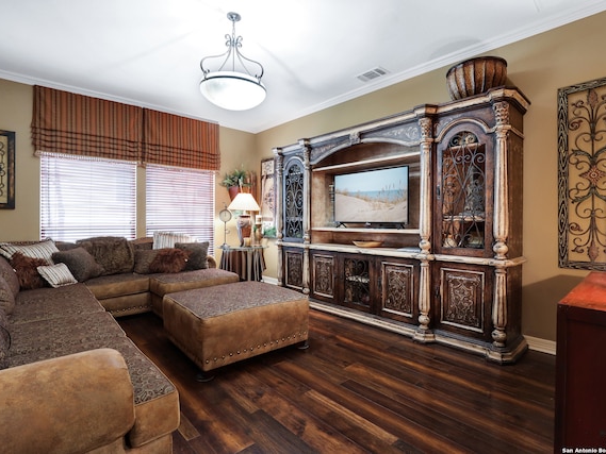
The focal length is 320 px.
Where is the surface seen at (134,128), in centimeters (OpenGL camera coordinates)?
(-235, 139, -458)

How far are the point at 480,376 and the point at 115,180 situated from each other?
4.82 m

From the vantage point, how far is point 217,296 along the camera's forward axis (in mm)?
2750

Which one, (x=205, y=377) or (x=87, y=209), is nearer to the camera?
(x=205, y=377)

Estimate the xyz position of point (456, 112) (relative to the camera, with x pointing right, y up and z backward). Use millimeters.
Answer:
(1340, 1003, -2771)

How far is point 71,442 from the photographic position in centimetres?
104

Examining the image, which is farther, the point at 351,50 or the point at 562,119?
the point at 351,50

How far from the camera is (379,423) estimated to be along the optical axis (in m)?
1.76

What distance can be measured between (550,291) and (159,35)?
4052mm

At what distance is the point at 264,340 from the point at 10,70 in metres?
4.14

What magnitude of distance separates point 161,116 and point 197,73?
4.68 ft

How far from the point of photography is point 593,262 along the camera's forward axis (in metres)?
2.42

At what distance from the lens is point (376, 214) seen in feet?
12.3

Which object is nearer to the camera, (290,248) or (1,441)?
(1,441)

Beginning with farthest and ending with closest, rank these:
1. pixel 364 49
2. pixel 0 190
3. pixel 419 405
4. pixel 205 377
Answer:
1. pixel 0 190
2. pixel 364 49
3. pixel 205 377
4. pixel 419 405

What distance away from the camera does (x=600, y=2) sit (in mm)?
2366

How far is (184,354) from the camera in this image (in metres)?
2.59

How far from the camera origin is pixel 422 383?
219cm

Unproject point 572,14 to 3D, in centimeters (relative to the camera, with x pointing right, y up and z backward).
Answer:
(214, 169, -249)

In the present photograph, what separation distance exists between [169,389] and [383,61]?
3.42 metres

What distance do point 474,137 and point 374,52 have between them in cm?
131

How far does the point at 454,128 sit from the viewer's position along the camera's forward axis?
280 centimetres

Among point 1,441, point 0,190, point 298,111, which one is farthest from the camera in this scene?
point 298,111
